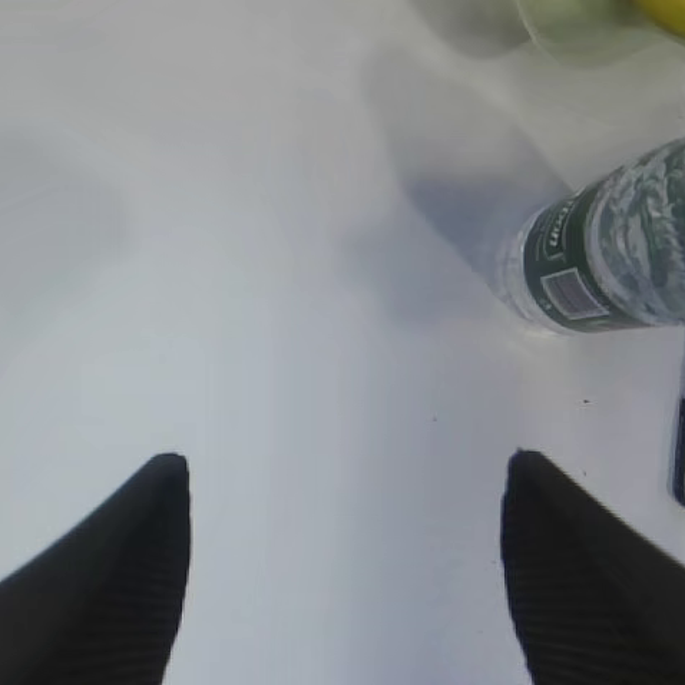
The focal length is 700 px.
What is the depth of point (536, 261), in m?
0.284
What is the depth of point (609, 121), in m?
0.338
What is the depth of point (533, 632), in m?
0.105
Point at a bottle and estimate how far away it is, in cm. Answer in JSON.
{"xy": [679, 240], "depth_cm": 20.7}
